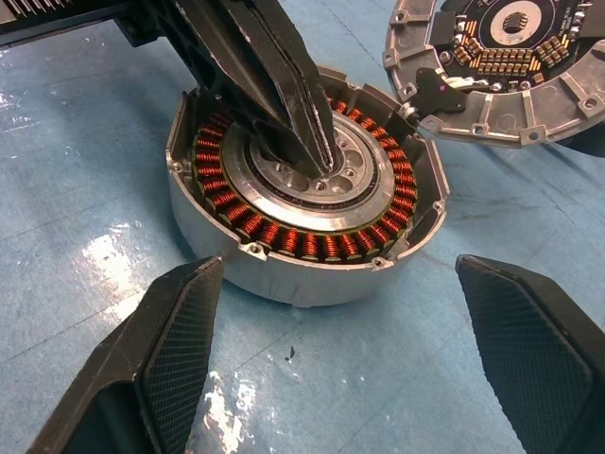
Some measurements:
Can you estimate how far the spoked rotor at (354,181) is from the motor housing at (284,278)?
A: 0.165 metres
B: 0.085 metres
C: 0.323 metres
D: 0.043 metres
D: 0.043 metres
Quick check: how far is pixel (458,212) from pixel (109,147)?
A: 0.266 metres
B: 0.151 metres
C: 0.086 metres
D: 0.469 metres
B: 0.151 metres
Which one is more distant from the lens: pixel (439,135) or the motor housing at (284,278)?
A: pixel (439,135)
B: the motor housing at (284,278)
A: pixel (439,135)
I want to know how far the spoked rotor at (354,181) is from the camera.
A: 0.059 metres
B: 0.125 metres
B: 0.125 metres
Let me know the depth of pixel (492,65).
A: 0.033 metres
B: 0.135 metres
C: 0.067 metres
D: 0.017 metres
B: 0.135 metres
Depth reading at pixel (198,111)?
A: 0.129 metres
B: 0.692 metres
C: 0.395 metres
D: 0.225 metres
A: 0.129 metres
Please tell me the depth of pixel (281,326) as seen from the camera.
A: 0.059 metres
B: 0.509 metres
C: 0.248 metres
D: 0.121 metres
D: 0.121 metres
